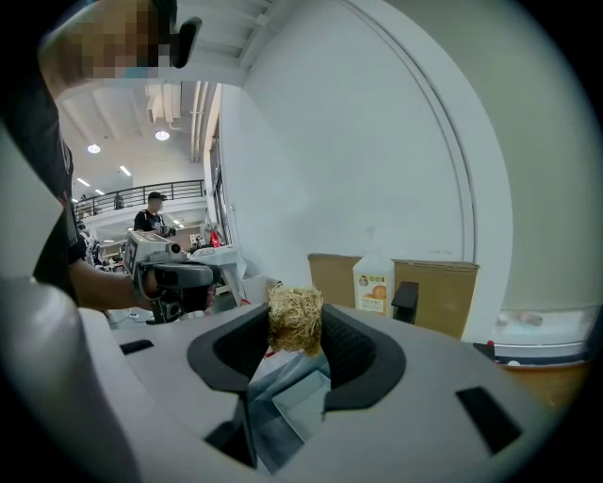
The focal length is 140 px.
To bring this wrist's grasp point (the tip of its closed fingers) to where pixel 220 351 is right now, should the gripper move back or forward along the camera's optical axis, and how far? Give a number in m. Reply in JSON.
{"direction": "back", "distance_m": 0.054}

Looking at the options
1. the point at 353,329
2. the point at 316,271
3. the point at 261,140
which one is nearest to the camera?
the point at 353,329

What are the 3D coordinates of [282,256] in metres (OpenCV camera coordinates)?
(-0.117, 0.125, 0.900)

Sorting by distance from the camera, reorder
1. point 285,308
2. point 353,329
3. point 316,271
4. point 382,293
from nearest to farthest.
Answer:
point 353,329 < point 285,308 < point 382,293 < point 316,271

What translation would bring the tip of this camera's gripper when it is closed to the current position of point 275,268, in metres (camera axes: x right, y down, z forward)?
(-0.175, 0.179, 0.909)

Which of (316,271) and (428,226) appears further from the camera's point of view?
(316,271)

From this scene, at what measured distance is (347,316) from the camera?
0.267 feet

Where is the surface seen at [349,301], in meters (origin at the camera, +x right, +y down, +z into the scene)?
(0.186, 0.248, 0.502)

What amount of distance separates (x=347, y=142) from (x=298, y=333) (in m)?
0.550

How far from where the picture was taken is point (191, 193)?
5.714 metres

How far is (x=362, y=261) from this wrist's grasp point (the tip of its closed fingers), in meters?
0.278

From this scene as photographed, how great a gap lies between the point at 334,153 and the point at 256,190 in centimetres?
74.7

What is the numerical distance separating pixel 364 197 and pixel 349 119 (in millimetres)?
290

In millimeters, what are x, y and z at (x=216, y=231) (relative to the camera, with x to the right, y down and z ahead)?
(-2799, -165, 4331)

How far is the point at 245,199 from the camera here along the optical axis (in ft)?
4.259

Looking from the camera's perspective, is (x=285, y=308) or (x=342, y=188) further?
(x=342, y=188)

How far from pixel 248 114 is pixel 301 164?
1019 mm

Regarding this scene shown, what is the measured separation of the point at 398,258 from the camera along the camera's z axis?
370mm

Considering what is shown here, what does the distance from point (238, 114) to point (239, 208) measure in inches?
42.95

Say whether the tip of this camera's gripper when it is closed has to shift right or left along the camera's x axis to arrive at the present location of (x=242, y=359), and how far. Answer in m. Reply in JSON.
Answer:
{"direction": "left", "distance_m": 0.029}

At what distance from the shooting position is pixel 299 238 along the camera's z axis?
2.396ft

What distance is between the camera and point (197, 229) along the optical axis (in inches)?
214.93

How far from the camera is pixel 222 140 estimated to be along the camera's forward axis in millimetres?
1883

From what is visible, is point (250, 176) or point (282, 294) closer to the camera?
point (282, 294)

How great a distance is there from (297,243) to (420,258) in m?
0.554

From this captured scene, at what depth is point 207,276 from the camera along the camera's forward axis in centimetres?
16.6

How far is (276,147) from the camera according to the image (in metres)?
0.764
